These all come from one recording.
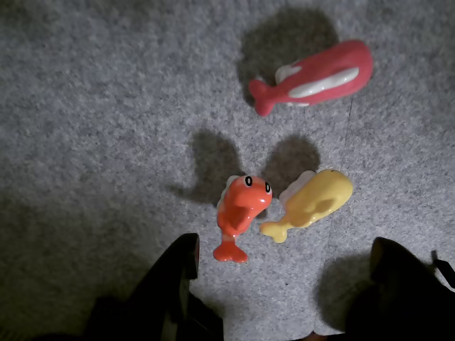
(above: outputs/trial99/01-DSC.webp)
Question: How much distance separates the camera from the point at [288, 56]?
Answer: Its depth is about 14.0 cm.

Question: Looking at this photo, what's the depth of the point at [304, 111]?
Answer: 16.1 cm.

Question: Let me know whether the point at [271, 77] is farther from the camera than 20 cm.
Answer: no

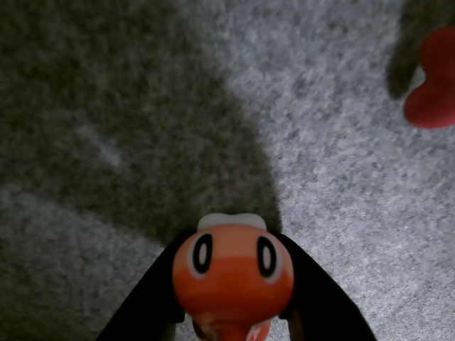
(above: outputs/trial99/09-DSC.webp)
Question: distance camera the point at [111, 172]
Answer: It's 8.6 cm away.

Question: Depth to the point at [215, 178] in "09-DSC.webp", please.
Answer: Estimated at 9.1 cm.

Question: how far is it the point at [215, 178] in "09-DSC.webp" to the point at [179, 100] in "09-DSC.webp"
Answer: 4.1 cm

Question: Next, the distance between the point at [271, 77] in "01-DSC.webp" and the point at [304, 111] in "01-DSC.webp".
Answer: My estimate is 4.4 cm.

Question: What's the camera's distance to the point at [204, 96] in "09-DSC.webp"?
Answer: 7.6 cm.

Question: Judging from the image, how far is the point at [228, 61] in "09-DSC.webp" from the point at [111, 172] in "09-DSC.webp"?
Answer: The distance is about 7.5 cm.

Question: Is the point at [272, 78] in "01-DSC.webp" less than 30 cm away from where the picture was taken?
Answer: yes

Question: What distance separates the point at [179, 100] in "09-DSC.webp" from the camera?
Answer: It's about 7.6 cm away.

